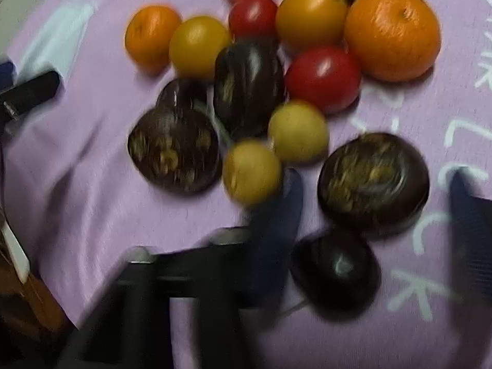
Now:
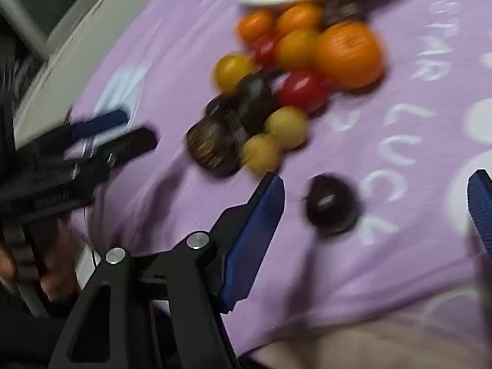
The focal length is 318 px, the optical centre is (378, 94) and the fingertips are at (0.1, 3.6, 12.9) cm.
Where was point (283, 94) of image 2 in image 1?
[294, 79]
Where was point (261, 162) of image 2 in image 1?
[254, 190]
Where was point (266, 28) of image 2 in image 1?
out of view
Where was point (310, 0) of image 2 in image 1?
out of view
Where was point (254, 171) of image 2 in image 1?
[242, 201]
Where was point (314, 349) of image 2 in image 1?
out of view
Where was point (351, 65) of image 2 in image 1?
[398, 49]
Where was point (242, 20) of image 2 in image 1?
out of view
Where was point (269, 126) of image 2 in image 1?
[270, 127]
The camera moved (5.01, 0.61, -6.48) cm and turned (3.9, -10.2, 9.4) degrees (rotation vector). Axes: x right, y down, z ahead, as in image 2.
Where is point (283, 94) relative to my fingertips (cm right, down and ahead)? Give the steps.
Same point in image 1: (294, 79)
Lens distortion: small
Without the rotation = (294, 79) rotated by (-3.9, 10.2, -9.4) degrees = (353, 110)
Parallax in x = 353 − 283 = 70 px
Pixels from centre = 353 − 378 = -25 px
Depth = (focal length × move right − pixels from centre × move ahead) / parallax = (318 × 5.01 − (-25) × (-6.48)) / 70 = (1593.18 − 162) / 70 = 1431.18 / 70 = 20.4 cm
Right of the camera ≈ -6.3 cm
Down from the camera ≈ 0.0 cm
From the fingertips = (right, down, depth) − fingertips = (-6.3, 0.0, 20.4) − (0.1, 3.6, 12.9) = (-6.4, -3.6, 7.5) cm
Between the fingers? no
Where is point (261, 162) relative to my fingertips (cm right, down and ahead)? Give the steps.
Same point in image 1: (254, 190)
Lens distortion: large, but it mostly cancels out here
Without the rotation = (254, 190) rotated by (-3.9, 10.2, -9.4) degrees = (332, 223)
Parallax in x = 332 − 261 = 71 px
Pixels from centre = 332 − 378 = -46 px
Depth = (focal length × move right − pixels from centre × move ahead) / parallax = (318 × 5.01 − (-46) × (-6.48)) / 71 = (1593.18 − 298.08) / 71 = 1295.1 / 71 = 18.2 cm
Right of the camera ≈ -7.2 cm
Down from the camera ≈ 4.2 cm
From the fingertips = (right, down, depth) − fingertips = (-7.2, 4.2, 18.2) − (0.1, 3.6, 12.9) = (-7.3, 0.6, 5.3) cm
Between the fingers? no
